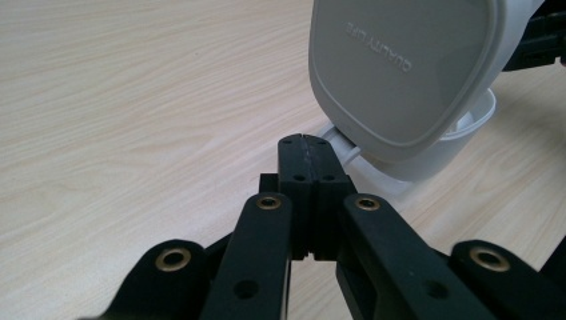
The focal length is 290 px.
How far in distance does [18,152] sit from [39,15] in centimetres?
22.5

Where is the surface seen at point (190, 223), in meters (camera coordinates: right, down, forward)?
(-0.066, 0.045, 0.206)

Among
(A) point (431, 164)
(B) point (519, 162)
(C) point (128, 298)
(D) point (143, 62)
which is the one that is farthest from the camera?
(D) point (143, 62)

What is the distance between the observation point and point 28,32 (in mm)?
324

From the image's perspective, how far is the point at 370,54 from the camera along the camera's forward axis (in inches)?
4.49

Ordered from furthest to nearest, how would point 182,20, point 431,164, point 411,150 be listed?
point 182,20 > point 431,164 > point 411,150

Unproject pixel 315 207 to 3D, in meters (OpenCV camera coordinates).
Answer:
(0.010, 0.014, 0.087)

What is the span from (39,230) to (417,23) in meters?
0.25

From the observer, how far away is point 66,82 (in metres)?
0.28

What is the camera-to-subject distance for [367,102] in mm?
127

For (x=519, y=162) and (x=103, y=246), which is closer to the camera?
(x=103, y=246)

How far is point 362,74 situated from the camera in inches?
4.80

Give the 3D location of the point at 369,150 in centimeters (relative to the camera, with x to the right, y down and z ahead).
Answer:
(4.1, -0.5, 13.7)

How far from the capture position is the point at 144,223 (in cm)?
20.3

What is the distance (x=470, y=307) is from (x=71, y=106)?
1.051ft

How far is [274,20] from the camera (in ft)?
1.31

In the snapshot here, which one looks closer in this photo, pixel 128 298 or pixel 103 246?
pixel 128 298

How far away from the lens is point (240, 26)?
14.98 inches

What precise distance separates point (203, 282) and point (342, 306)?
0.15 metres

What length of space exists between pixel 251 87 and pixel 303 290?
205 millimetres

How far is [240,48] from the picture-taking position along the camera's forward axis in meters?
0.35

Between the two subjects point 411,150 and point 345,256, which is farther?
point 411,150

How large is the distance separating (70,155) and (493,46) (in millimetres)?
275
